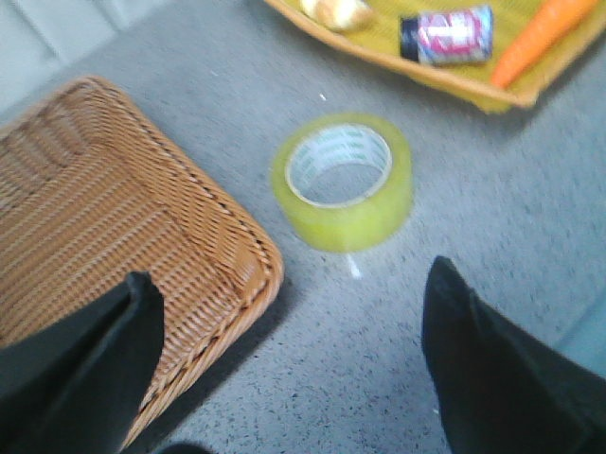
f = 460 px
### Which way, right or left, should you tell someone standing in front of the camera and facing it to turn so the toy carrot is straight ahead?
Left.

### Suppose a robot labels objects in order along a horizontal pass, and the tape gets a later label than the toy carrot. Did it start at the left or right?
Right.

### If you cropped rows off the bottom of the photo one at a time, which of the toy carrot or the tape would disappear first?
The tape.

